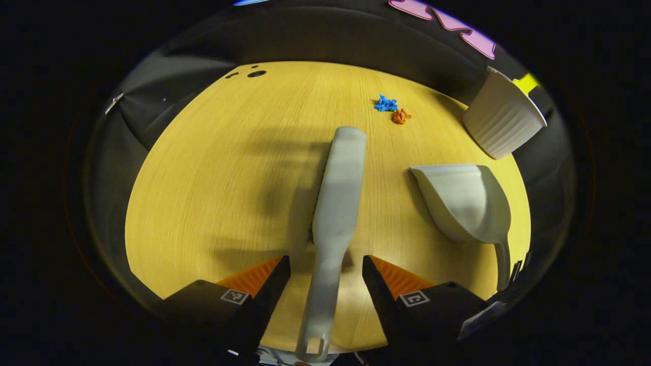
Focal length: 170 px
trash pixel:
[384, 103]
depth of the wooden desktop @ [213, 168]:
19.8 centimetres
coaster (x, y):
no coaster in view
